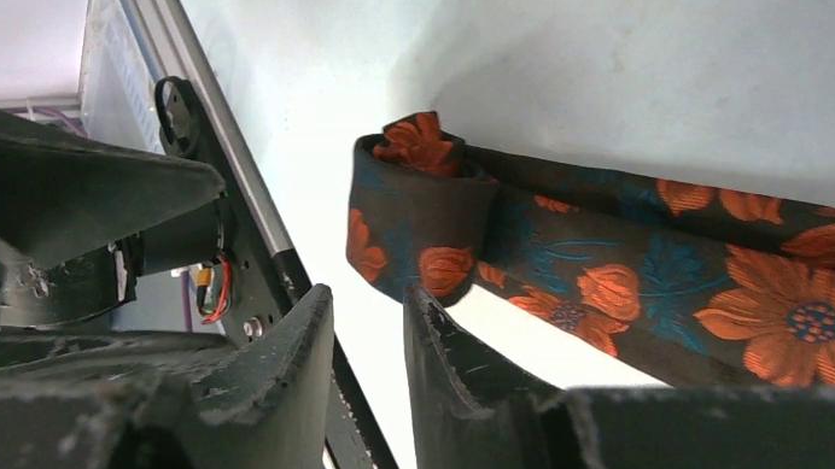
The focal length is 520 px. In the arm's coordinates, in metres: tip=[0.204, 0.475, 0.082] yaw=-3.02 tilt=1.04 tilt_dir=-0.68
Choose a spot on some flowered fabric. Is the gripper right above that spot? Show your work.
Flowered fabric: pixel (707, 280)
Going straight down, the gripper lands at: (446, 268)
Error right in the image ≈ 0.067 m
Error up in the image ≈ 0.007 m (measured parallel to the ground, though from here the point appears below the landing spot)
Image right, in the arm's axes = (cos(yaw), sin(yaw)) = (cos(-3.02), sin(-3.02)) = (-0.993, -0.121)
Image up, in the arm's axes = (-sin(yaw), cos(yaw)) = (0.121, -0.993)
Move = error right × image right + error up × image up = 0.067 × (-0.993, -0.121) + 0.007 × (0.121, -0.993) = (-0.066, -0.015) m
Target = tip + move = (0.204, 0.475) + (-0.066, -0.015) = (0.138, 0.460) m
Length of the move = √((-0.066)² + (-0.015)²) = 0.068 m
Lined up (within 0.02 m)? 0.068 ≥ 0.02, so no
